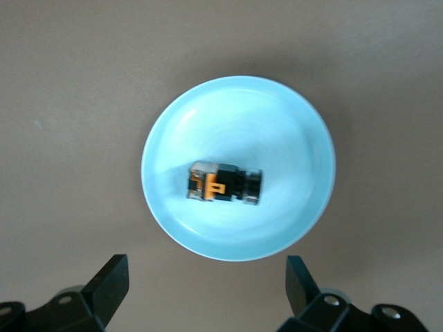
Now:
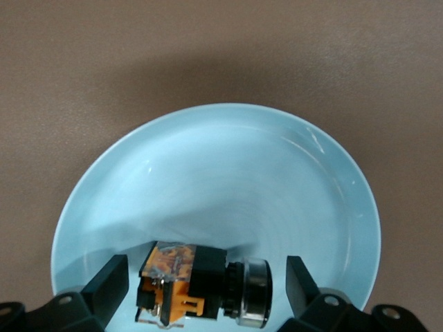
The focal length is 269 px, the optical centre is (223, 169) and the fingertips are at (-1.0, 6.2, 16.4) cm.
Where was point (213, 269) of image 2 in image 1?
[229, 170]
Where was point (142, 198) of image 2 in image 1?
[188, 134]
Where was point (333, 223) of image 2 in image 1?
[305, 151]
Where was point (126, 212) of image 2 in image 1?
[179, 143]
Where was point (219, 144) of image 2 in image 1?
[233, 102]
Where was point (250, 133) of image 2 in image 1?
[252, 94]
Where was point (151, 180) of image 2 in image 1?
[194, 123]
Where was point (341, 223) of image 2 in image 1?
[310, 151]
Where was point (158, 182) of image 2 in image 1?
[198, 124]
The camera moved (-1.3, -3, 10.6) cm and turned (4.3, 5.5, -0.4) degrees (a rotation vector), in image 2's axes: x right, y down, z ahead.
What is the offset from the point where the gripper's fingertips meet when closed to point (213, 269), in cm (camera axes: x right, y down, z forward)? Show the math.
In image 1: (229, 170)
Lens distortion: small
With the camera's turn undone = (229, 170) rotated by (-4.3, -5.5, 0.4) degrees = (203, 190)
Shift in y = 190 - 269 = -79 px
Pixels from centre = 190 - 169 = 21 px
Depth = (focal length * move down - pixels from centre * move ahead) / shift = (269 * (-3) - 21 * 10.6) / (-79) = (-807 - 222.6) / (-79) = -1029.6 / (-79) = 13.0 cm
Right of the camera = (x - centre x) * depth / focal length = (213 - 223) * 13.0 / 269 = -0.5 cm
Down from the camera = (y - centre y) * depth / focal length = (269 - 169) * 13.0 / 269 = 4.8 cm
Offset = (right, down, depth) - fingertips = (-0.5, 4.8, 13.0) - (-1.0, 6.2, 16.4) = (0.5, -1.4, -3.4) cm
Would closing now pinch that exact spot? maybe
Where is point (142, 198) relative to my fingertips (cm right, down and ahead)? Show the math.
In image 1: (188, 134)
Lens distortion: small
With the camera's turn undone = (188, 134) rotated by (-4.3, -5.5, 0.4) degrees = (162, 154)
Shift in y = 154 - 198 = -44 px
Pixels from centre = 154 - 169 = -15 px
Depth = (focal length * move down - pixels from centre * move ahead) / shift = (269 * (-3) - (-15) * 10.6) / (-44) = (-807 - (-159)) / (-44) = -648 / (-44) = 14.7 cm
Right of the camera = (x - centre x) * depth / focal length = (142 - 223) * 14.7 / 269 = -4.4 cm
Down from the camera = (y - centre y) * depth / focal length = (198 - 169) * 14.7 / 269 = 1.6 cm
Offset = (right, down, depth) - fingertips = (-4.4, 1.6, 14.7) - (-1.0, 6.2, 16.4) = (-3.4, -4.6, -1.7) cm
Would closing now pinch that exact spot? no
